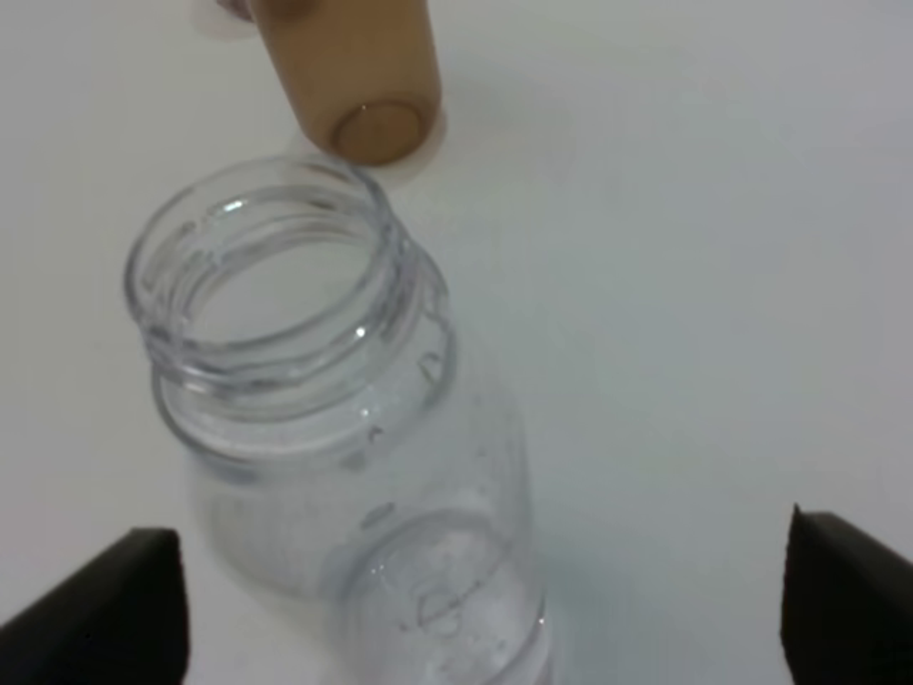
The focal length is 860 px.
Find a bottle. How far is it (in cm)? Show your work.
Location: (391, 528)
Opposite edges: (194, 497), (499, 383)
Apparent size = √((499 - 194)² + (497 - 383)²) = 326 px
Actual size ≈ 10.7 cm
Distance from the camera = focal length × actual size / apparent size = 860 × 10.7 / 326 = 28.2 cm
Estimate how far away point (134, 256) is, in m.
0.354
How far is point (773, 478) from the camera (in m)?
0.245
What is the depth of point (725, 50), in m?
0.363
